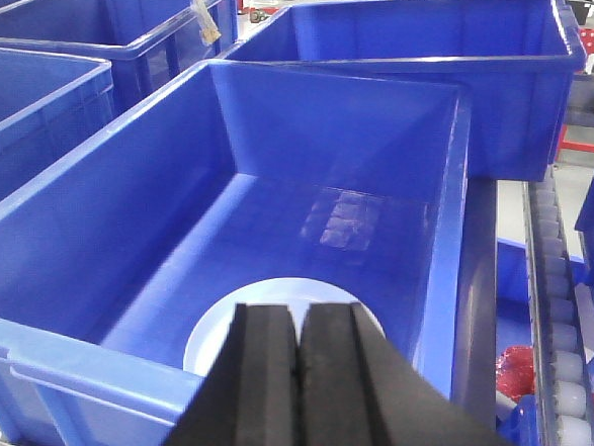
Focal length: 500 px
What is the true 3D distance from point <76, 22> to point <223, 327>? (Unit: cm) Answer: 95.4 centimetres.
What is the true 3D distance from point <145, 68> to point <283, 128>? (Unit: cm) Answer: 24.3 centimetres.
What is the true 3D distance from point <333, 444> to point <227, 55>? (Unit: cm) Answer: 72.2 centimetres.
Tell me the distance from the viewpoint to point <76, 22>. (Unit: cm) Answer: 112.6 centimetres.
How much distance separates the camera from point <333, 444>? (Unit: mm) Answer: 75 millimetres.
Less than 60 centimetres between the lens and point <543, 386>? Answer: Yes.
